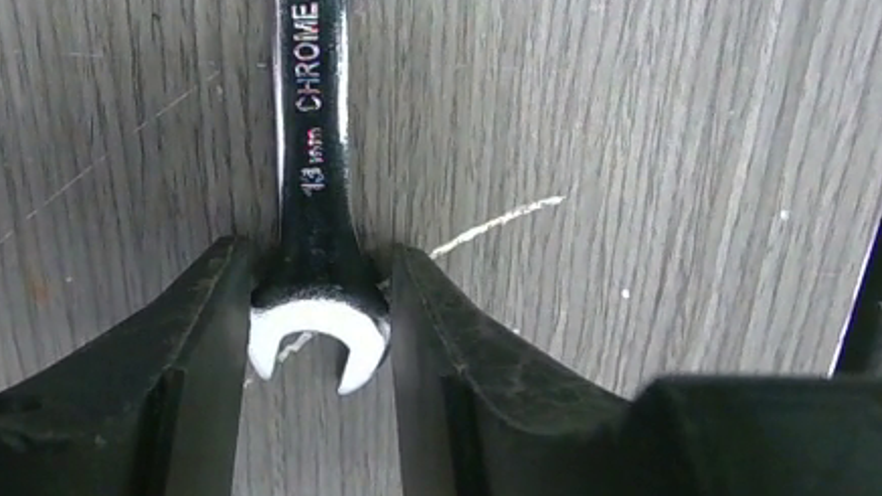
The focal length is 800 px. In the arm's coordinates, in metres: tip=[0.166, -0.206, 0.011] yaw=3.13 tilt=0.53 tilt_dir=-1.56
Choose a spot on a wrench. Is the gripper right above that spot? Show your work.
Wrench: pixel (316, 288)
Spot straight below the gripper: (316, 255)
Error right in the picture ≈ 0.000 m
Error up in the picture ≈ -0.004 m
Picture right, in the arm's axes = (cos(yaw), sin(yaw)) = (cos(3.13), sin(3.13)) = (-1.000, 0.012)
Picture up, in the arm's axes = (-sin(yaw), cos(yaw)) = (-0.012, -1.000)
Move = error right × picture right + error up × picture up = 0.000 × (-1.000, 0.012) + (-0.004) × (-0.012, -1.000) = (0.000, 0.004) m
New position = tip + move = (0.166, -0.206) + (0.000, 0.004) = (0.166, -0.202) m
Distance to move = √(0.000² + 0.004²) = 0.004 m
Lined up (within 0.02 m)? 0.004 < 0.02, so yes
